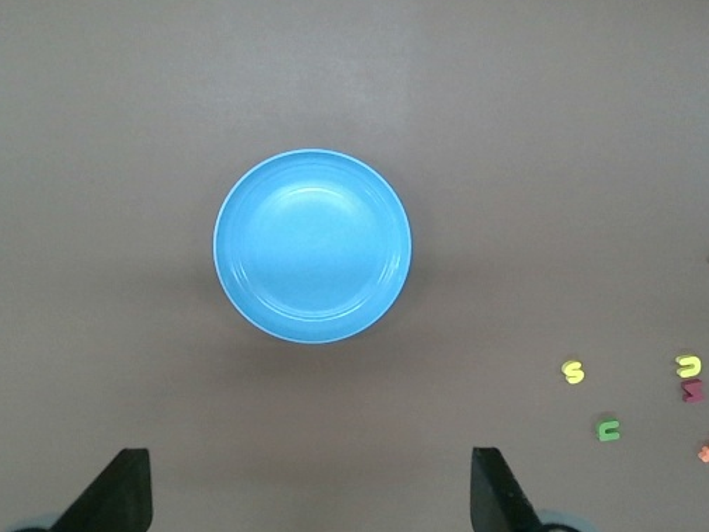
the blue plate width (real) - 7.9 inches
